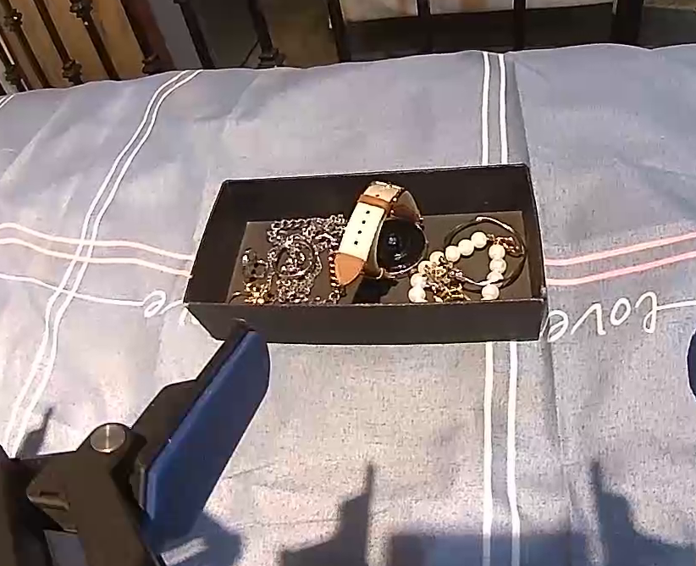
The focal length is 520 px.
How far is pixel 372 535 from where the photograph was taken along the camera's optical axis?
23.6cm

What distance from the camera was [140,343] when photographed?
12.81 inches

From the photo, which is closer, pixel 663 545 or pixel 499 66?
pixel 663 545

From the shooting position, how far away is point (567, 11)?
951 mm

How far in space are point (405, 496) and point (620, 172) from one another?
239 millimetres

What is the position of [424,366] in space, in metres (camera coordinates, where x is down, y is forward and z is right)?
(0.046, 0.281, 0.040)

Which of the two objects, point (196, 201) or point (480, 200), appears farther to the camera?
point (196, 201)

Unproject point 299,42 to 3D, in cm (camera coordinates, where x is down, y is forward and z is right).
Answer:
(-66.3, 136.3, -16.1)

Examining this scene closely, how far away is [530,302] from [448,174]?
9.9 centimetres

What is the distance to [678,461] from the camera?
207mm

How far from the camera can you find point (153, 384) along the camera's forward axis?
0.31 metres

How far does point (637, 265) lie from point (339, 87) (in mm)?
272

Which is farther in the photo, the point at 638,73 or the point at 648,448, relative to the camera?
the point at 638,73

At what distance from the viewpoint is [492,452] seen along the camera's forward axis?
0.24m

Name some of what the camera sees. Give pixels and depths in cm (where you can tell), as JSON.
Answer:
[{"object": "white pearl bead bracelet", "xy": [467, 266]}, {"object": "shallow black rectangular cardboard tray", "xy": [364, 321], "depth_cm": 27.3}, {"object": "tangled silver-and-gold chain necklace", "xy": [290, 262]}, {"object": "beige leather strap", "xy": [360, 229], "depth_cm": 27.3}]

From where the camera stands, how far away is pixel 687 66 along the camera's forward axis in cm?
32.4

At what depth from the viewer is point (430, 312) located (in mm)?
257

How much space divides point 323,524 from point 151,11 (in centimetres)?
75.3
